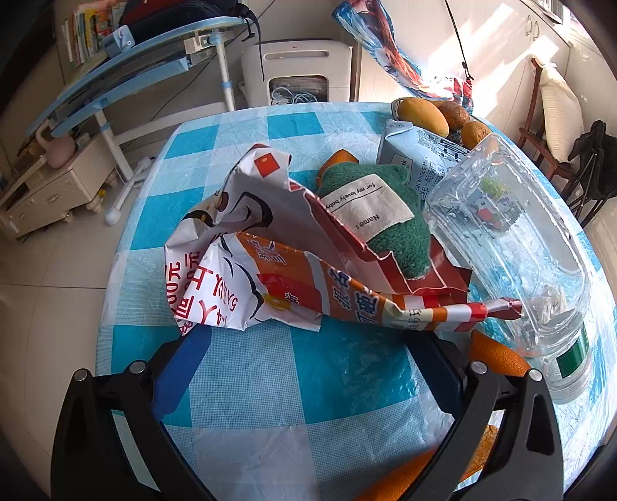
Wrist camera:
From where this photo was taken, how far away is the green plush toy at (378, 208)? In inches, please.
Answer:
3.6 in.
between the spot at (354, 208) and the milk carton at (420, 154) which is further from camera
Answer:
The milk carton at (420, 154).
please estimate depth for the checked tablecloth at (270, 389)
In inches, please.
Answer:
3.8 in.
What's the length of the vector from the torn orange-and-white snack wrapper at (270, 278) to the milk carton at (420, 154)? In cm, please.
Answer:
12.0 cm.
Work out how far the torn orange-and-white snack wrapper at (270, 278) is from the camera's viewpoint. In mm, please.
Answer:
97 mm.
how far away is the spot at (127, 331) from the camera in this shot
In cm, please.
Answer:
10.6 cm.
